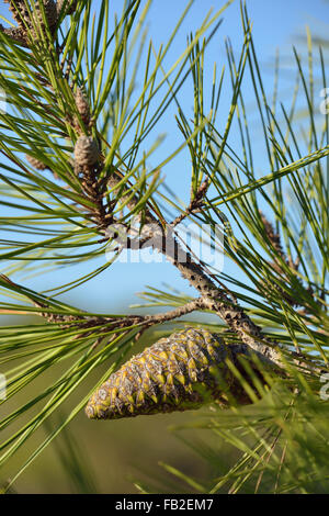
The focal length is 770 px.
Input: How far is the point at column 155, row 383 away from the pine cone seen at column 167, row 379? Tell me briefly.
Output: approx 0.7 cm
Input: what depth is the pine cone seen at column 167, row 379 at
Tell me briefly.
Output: Maybe 42.2 cm.
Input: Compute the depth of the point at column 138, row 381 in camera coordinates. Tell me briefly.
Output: Depth: 42.5 cm.
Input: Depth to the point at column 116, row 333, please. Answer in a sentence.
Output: It's 46.3 cm away.
